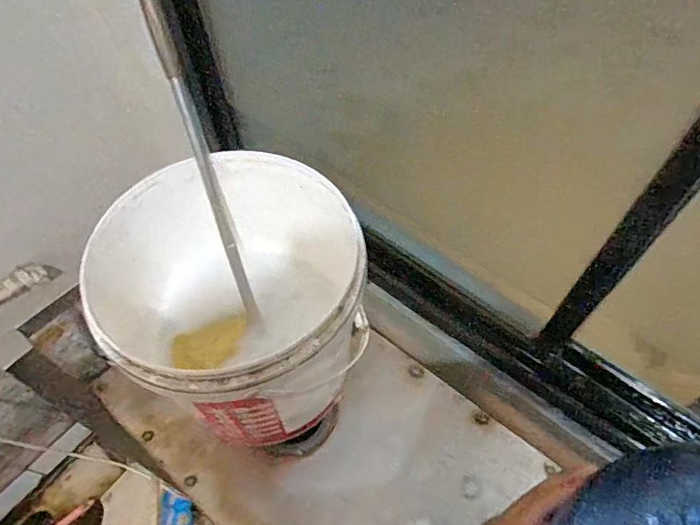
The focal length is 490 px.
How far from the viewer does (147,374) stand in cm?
47.1

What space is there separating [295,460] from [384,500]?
13.6 centimetres

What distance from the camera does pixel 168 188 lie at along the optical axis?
638 mm

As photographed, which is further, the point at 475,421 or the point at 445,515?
the point at 475,421

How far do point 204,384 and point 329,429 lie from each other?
308 millimetres

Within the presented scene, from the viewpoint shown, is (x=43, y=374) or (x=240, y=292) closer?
(x=240, y=292)

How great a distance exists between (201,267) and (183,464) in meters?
0.284

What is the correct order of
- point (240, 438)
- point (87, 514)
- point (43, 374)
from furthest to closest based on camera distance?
point (87, 514) > point (43, 374) > point (240, 438)

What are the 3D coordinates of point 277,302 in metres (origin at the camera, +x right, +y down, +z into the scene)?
(-0.105, 0.059, 0.709)

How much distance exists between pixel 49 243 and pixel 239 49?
587mm

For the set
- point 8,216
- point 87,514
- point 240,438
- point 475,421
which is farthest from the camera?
point 87,514

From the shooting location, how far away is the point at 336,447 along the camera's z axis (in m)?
0.708

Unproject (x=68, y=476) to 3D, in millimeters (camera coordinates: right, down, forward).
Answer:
(-755, 574, 1313)

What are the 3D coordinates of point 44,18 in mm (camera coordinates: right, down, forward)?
(-421, -336, 678)

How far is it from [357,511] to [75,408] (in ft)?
3.007

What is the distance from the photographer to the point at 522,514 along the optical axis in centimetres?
39.7

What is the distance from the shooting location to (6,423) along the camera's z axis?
1100 mm

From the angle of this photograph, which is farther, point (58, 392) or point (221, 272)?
point (58, 392)

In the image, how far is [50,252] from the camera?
3.368 ft

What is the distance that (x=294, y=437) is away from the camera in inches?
27.66

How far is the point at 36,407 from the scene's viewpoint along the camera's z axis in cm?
114.7

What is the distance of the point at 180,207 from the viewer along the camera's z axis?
66.9 centimetres

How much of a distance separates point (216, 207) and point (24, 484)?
3.546 ft
